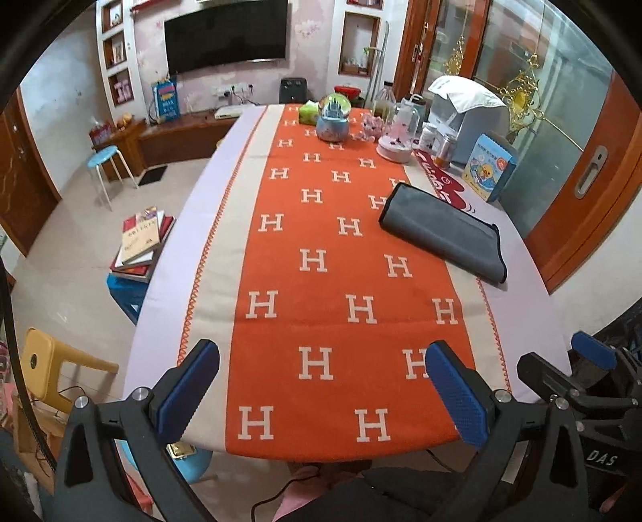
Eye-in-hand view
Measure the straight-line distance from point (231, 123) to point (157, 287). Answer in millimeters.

1861 millimeters or so.

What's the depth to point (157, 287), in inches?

It's roughly 14.3 inches from the lens.

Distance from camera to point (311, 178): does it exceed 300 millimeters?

Yes.

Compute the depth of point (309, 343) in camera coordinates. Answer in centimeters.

Maybe 33.7 centimeters.

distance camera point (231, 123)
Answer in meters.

Point (231, 123) sits about 1.667 meters away.

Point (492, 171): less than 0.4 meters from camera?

No.

